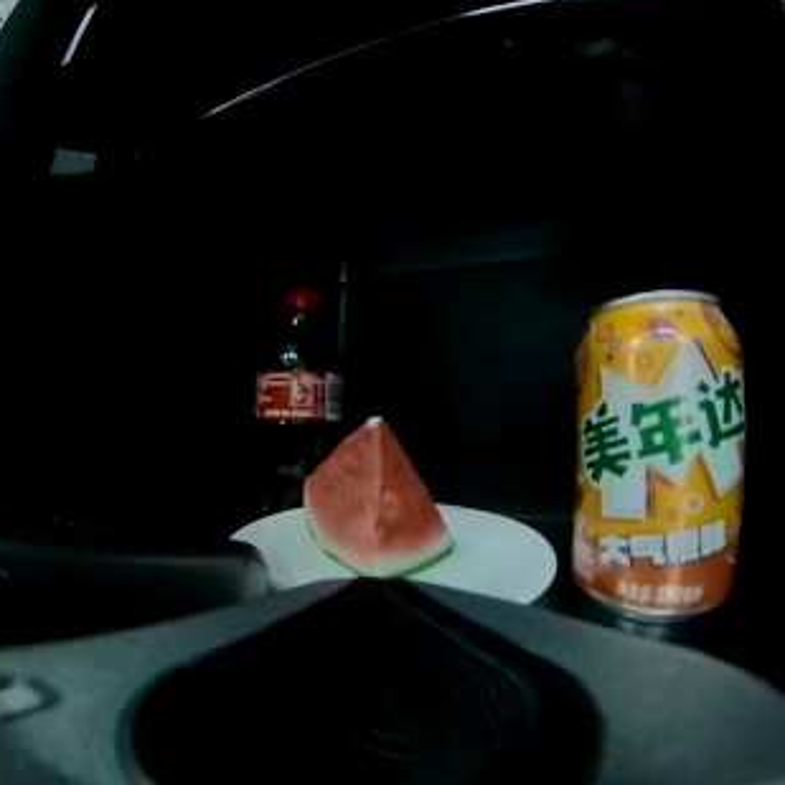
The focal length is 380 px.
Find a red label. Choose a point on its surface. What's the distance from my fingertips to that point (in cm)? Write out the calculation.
Where the fingertips would meet: at (358, 566), depth ~ 10.7 cm
Red label: at (285, 395), depth ~ 23.0 cm
Forward = object depth - fingertip depth = 23.0 - 10.7 = 12.3 cm
Right of the fingertips ~ -5.2 cm
Down from the fingertips ~ -4.8 cm
Straight-line distance = sqrt(forward**2 + right**2 + down**2) = sqrt(12.3**2 + (-5.2)**2 + (-4.8)**2) = 14.2 cm
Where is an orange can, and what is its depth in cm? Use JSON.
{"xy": [659, 359], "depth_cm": 10.7}
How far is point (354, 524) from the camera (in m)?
0.152
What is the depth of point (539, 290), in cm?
29.0
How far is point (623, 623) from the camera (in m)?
0.108
